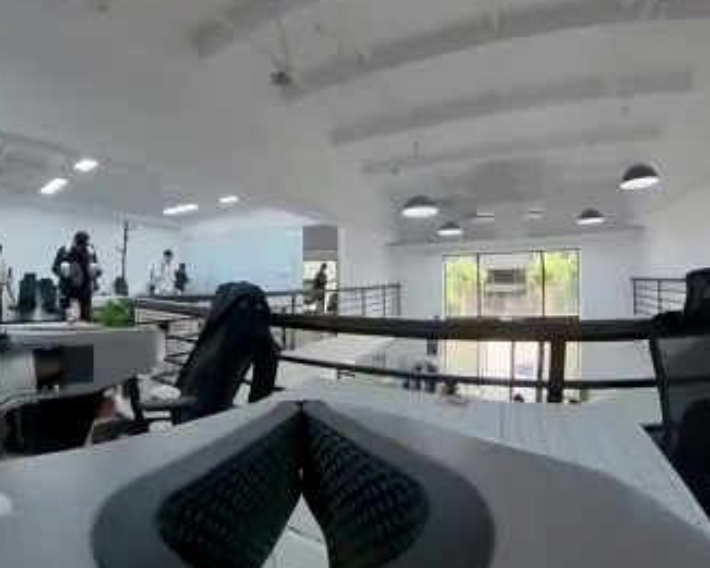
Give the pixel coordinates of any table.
<565, 438>
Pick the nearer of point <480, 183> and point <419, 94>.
Looks like point <419, 94>.
